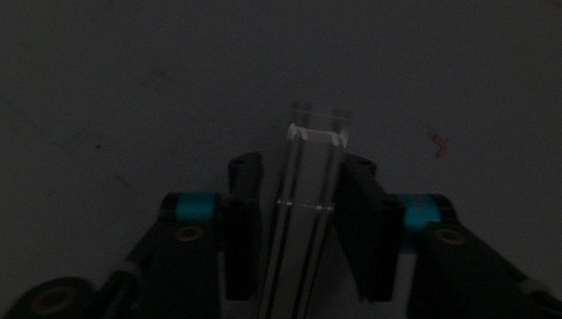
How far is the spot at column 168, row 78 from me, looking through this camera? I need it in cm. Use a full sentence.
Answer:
In this image, the depth of the spot at column 168, row 78 is roughly 12.7 centimetres.
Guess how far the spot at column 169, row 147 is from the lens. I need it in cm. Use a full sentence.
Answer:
Measured from the camera, the spot at column 169, row 147 is 11.9 centimetres away.
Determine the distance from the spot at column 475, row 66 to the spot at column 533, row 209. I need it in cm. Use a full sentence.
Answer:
Measured point to point, the spot at column 475, row 66 and the spot at column 533, row 209 are 6.0 centimetres apart.
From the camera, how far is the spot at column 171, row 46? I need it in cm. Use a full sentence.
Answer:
The distance between the lens and the spot at column 171, row 46 is 13.1 centimetres.
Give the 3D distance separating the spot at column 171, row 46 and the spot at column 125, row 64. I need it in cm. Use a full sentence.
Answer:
The straight-line distance between the spot at column 171, row 46 and the spot at column 125, row 64 is 1.9 centimetres.
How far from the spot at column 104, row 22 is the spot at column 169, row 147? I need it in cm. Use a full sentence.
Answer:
From the spot at column 169, row 147 to the spot at column 104, row 22 it is 6.2 centimetres.
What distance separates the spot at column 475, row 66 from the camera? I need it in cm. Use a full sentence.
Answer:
The z-distance from the camera to the spot at column 475, row 66 is 13.9 centimetres.
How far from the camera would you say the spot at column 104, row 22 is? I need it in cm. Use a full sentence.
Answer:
Judging by eye, the spot at column 104, row 22 is 13.2 centimetres from the camera.
